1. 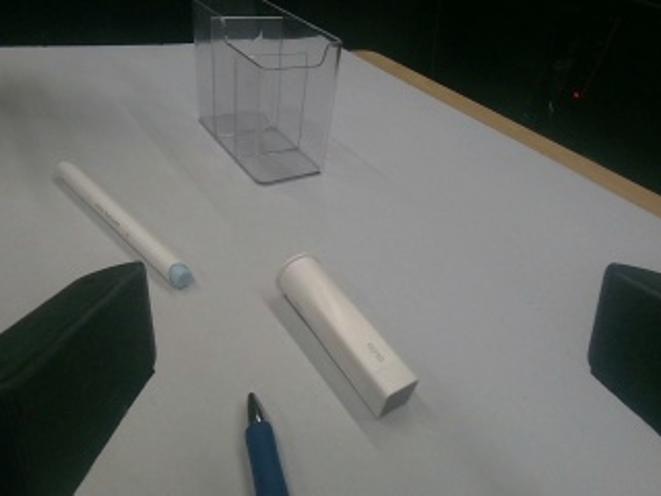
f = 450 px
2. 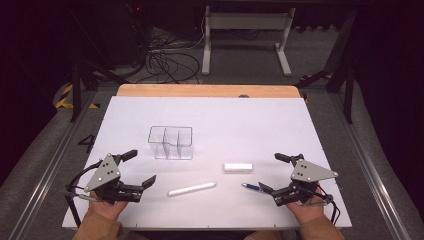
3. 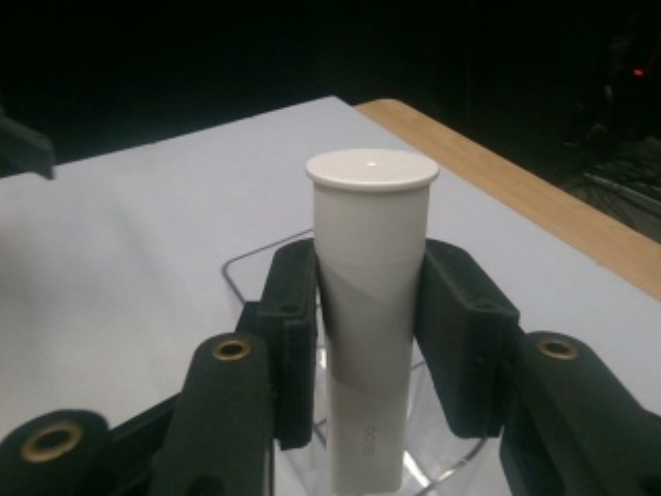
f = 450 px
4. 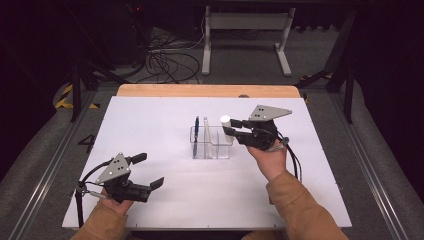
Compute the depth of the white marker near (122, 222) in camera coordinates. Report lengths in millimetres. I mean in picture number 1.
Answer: 261 mm
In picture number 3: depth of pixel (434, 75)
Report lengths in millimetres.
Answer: 1384 mm
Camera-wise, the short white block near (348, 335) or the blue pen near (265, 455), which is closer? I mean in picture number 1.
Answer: the blue pen
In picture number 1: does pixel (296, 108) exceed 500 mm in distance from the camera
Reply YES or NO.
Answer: NO
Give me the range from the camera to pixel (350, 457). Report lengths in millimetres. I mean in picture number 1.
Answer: 182 mm
